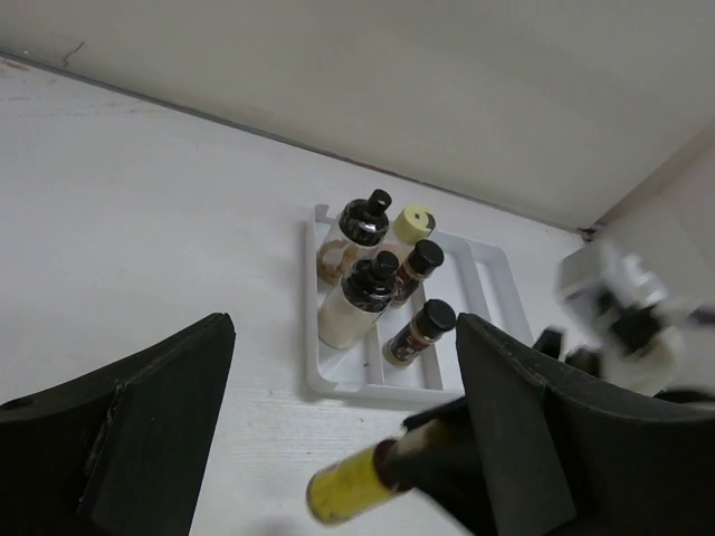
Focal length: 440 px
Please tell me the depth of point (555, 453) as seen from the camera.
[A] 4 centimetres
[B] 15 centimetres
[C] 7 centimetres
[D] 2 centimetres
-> [C] 7 centimetres
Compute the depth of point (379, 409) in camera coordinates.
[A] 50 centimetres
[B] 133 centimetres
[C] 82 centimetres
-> [A] 50 centimetres
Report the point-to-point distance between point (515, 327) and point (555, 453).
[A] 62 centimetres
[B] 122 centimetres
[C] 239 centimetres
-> [A] 62 centimetres
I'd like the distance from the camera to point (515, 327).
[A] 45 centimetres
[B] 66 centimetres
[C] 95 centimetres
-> [B] 66 centimetres
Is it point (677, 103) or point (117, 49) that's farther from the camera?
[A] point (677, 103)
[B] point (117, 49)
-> [A] point (677, 103)
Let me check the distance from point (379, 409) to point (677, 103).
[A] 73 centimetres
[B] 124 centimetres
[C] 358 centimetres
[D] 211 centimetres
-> [A] 73 centimetres
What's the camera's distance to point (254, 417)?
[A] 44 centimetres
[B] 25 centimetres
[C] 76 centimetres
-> [A] 44 centimetres
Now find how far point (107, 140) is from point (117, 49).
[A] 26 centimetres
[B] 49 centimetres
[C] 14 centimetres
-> [C] 14 centimetres
